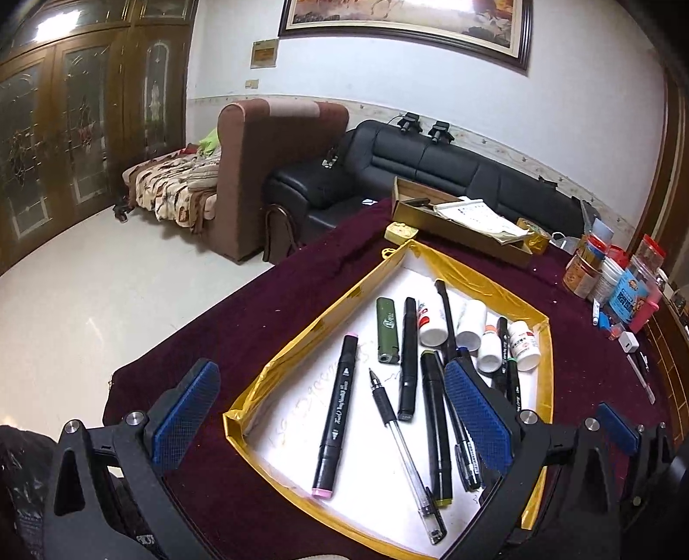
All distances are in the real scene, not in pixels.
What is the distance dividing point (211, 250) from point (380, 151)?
1.22m

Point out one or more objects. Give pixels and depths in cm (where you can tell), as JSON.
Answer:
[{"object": "green lighter", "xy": [386, 329], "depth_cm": 24.6}, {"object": "gold-rimmed white tray", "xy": [275, 362], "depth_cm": 16.4}, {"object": "clear ballpoint pen", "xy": [405, 457]}, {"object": "long cardboard box", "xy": [455, 228], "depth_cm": 42.8}]

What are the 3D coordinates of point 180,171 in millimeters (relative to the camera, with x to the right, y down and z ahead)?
(-1136, -763, 1505)

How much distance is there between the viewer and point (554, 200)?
3.891 feet

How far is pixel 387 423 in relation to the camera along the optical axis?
18.0 cm

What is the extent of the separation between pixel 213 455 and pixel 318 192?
127.7 centimetres

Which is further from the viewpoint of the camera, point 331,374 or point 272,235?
point 272,235

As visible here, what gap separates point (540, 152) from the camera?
1.21 meters

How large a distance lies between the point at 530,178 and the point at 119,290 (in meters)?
2.52

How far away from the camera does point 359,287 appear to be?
25.1cm

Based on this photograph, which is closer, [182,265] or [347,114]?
[182,265]

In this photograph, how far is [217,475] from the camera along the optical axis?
0.12 metres

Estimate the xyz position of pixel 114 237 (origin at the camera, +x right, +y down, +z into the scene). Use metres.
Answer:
(-1.806, -0.345, 1.508)

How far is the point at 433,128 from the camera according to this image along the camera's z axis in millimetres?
1392

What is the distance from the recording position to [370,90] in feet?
5.00

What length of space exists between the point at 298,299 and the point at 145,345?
111.8 centimetres

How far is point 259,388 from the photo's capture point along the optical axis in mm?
148

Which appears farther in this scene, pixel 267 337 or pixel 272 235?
pixel 272 235
